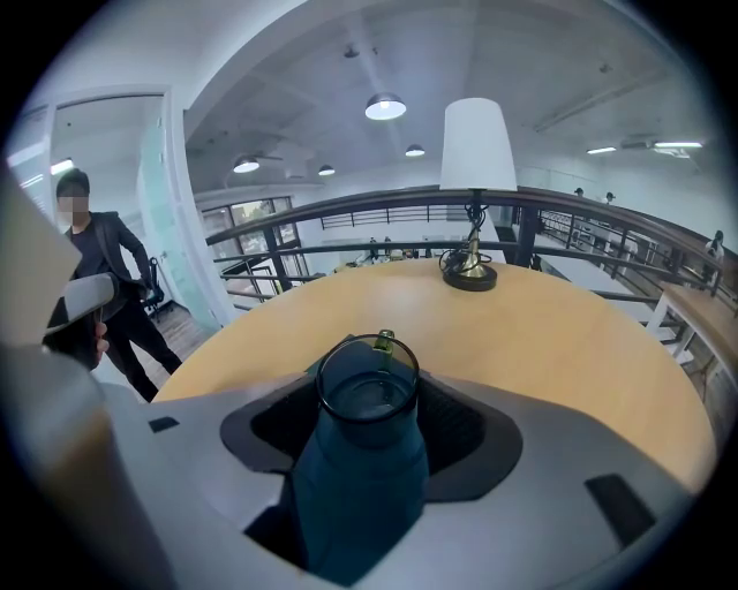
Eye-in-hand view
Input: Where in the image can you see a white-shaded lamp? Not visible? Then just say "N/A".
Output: <475, 150>
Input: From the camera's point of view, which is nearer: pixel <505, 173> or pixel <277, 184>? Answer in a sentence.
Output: That would be pixel <505, 173>.
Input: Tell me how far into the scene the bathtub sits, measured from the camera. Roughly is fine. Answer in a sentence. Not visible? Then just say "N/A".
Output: N/A
